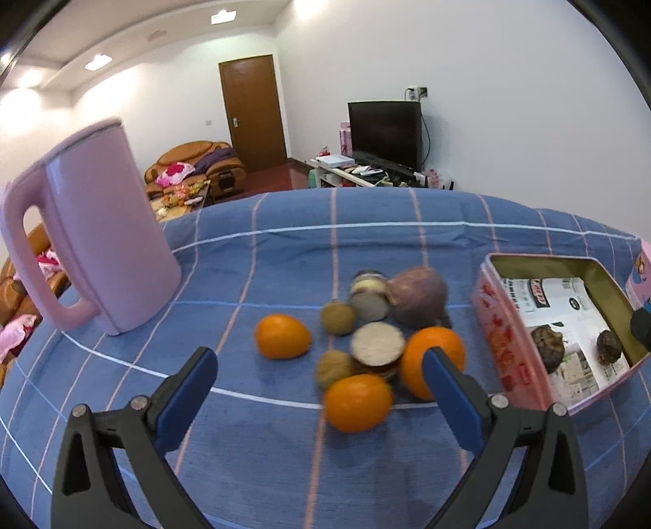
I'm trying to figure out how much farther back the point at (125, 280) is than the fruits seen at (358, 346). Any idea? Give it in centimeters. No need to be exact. 4
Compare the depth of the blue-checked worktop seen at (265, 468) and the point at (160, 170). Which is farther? point at (160, 170)
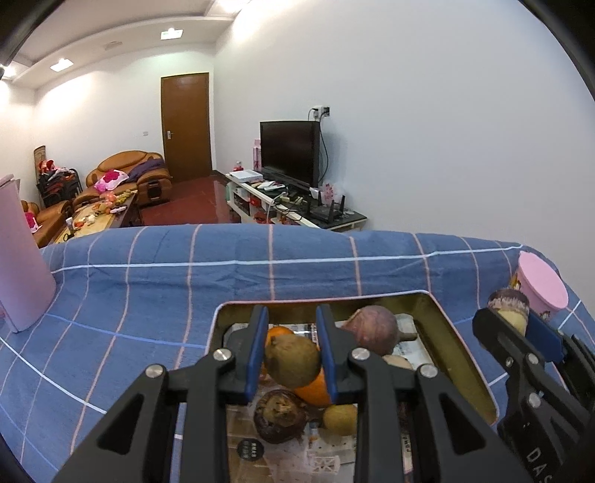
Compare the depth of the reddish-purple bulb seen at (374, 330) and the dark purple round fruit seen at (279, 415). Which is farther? reddish-purple bulb
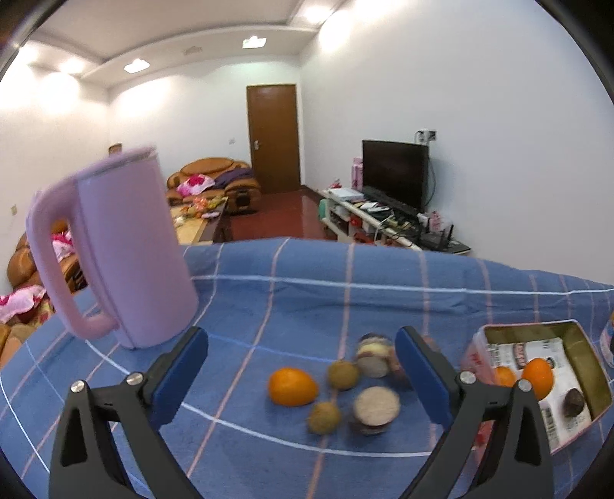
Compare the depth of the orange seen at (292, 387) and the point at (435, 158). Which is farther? point at (435, 158)
